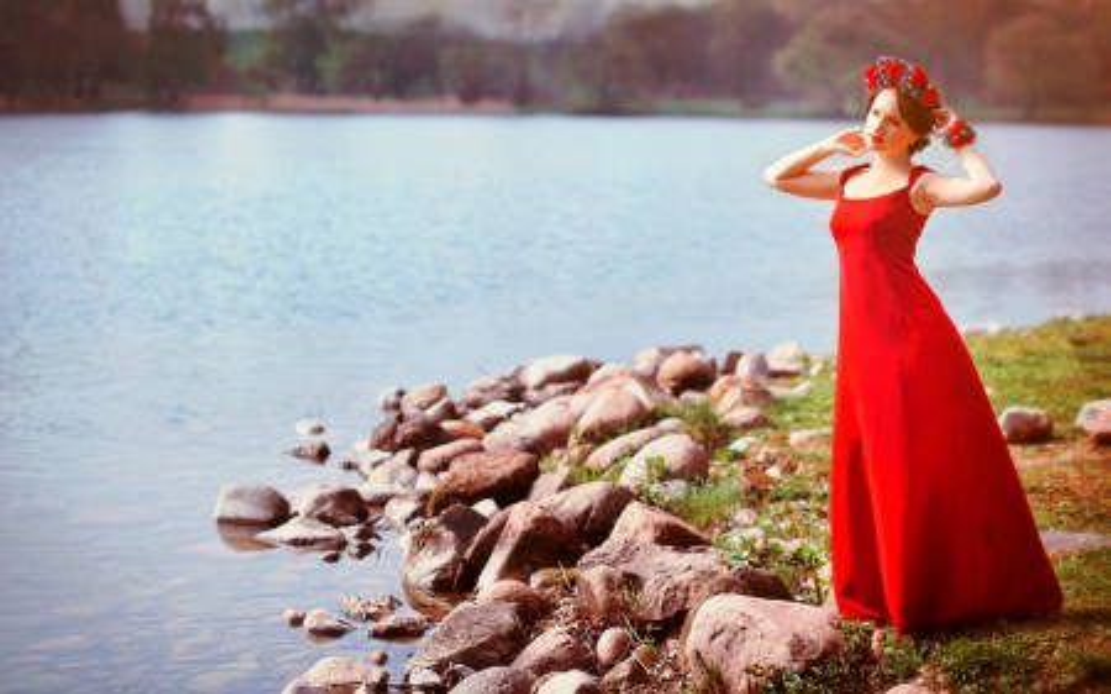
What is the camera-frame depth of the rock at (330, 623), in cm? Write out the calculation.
Edge pixels: (302, 620), (352, 627)
Real span across the line of sight ≈ 23.9 cm
Apparent span = √((352 − 302)² + (627 − 620)²) = 50 px
Focal length ≈ 1600 px
Distance from the camera = focal length × real span ÷ apparent span = 1600 × 23.9 ÷ 50 = 764.8 cm
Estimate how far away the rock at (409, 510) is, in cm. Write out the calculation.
Edge pixels: (387, 524), (428, 491)
Real span across the line of sight ≈ 31.5 cm
Apparent span = √((428 − 387)² + (524 − 491)²) = 53 px
Distance from the camera = focal length × real span ÷ apparent span = 1600 × 31.5 ÷ 53 = 950.9 cm
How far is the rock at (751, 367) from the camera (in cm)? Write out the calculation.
Edge pixels: (733, 372), (769, 372)
Real span across the line of sight ≈ 28.1 cm
Apparent span = 769 − 733 = 36 px
Distance from the camera = focal length × real span ÷ apparent span = 1600 × 28.1 ÷ 36 = 1248.9 cm
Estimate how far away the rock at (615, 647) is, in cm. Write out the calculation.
Edge pixels: (610, 627), (610, 666)
Real span across the line of sight ≈ 16.0 cm
Apparent span = 666 − 627 = 39 px
Distance from the camera = focal length × real span ÷ apparent span = 1600 × 16.0 ÷ 39 = 656.4 cm
